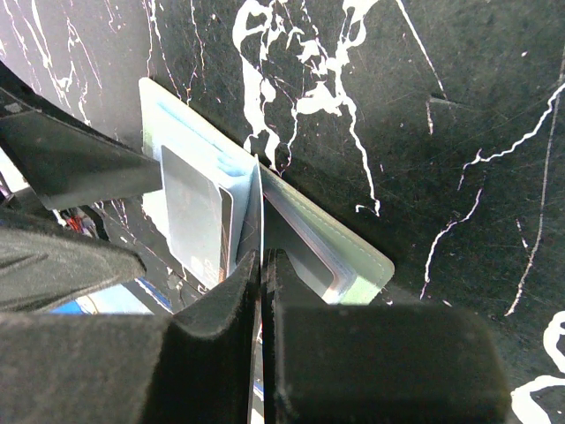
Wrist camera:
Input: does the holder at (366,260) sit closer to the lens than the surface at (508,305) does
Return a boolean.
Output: False
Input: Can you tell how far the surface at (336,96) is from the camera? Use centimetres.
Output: 11.8 centimetres
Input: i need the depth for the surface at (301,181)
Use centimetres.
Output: 14.9 centimetres
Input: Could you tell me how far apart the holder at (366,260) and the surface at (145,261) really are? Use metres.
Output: 0.258 metres
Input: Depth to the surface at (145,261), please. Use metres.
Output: 0.337 metres
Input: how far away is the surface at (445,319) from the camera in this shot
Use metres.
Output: 0.034 metres
